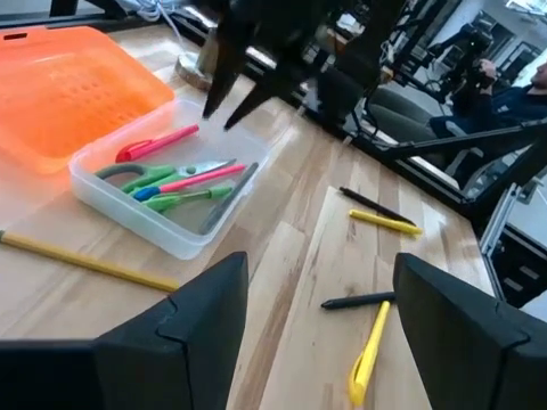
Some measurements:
The range from the camera to the surface at (143, 131) is 15.7 in.
Relative to the camera, the surface at (522, 34) sits at a depth of 172.7 in.
The surface at (92, 132) lies at a distance from the surface at (522, 34) of about 218.7 in.
